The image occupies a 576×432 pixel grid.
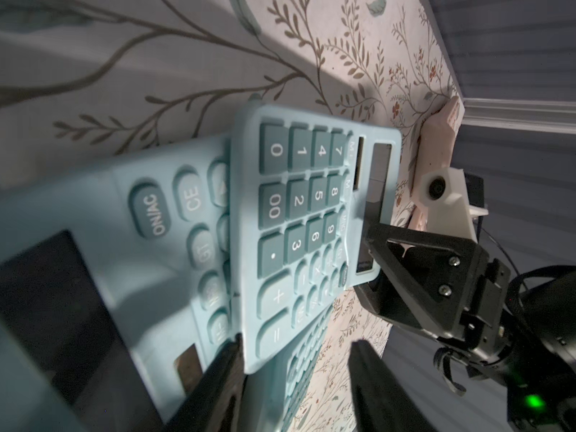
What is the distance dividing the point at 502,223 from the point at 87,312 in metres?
0.640

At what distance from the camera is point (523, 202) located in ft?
1.505

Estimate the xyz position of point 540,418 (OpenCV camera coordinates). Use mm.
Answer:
(193, 145, 181)

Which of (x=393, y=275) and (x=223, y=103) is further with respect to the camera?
(x=393, y=275)

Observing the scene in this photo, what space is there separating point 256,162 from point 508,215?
591mm

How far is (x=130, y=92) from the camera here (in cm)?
8.6

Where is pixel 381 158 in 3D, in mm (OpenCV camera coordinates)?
(65, -37, 165)

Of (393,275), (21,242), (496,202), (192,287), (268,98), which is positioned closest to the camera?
(21,242)

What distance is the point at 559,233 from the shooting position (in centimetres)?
42.8

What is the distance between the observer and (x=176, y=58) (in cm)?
9.3

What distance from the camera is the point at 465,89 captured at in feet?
1.486

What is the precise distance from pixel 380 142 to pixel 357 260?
7.9 cm

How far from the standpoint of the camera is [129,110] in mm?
87

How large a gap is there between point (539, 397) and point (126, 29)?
33.0cm

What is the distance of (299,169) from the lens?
11.1cm

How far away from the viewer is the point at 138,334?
84mm

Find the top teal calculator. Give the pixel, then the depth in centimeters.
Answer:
(304,223), 12.3 centimeters

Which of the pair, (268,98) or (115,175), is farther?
(268,98)
